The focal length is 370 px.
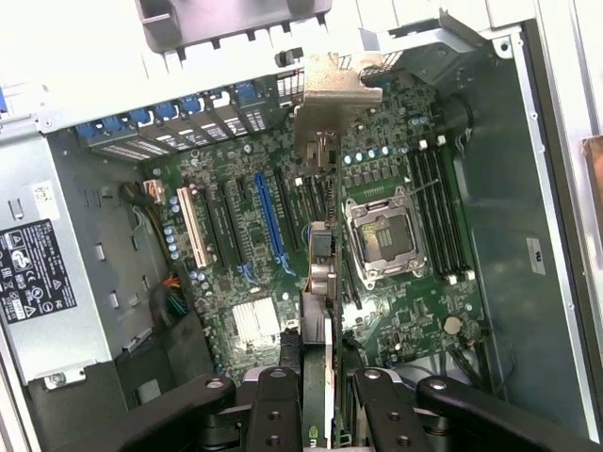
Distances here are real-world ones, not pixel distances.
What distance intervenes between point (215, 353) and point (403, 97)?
347 mm

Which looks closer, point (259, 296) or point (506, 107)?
point (506, 107)

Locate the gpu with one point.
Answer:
(318,274)

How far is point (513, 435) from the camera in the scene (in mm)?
79

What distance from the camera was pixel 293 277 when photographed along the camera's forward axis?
1.332 ft

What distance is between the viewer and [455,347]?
0.418 m

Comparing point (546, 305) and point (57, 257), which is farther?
point (546, 305)

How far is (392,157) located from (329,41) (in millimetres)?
180

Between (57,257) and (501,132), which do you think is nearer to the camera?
(57,257)

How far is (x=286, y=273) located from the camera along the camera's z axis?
40.6 cm

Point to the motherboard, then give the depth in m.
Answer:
(411,315), 0.413 m

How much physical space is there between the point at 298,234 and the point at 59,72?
315 mm

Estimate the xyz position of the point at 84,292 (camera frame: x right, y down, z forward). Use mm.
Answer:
(-152, 44, 258)

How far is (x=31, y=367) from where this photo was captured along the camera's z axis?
0.260 meters

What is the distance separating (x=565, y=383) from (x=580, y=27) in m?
0.261

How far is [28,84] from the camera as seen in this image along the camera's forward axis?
0.276m

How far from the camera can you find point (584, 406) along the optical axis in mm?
270

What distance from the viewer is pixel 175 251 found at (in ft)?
1.306

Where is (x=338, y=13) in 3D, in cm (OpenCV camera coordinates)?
(4.2, -24.1, 40.9)
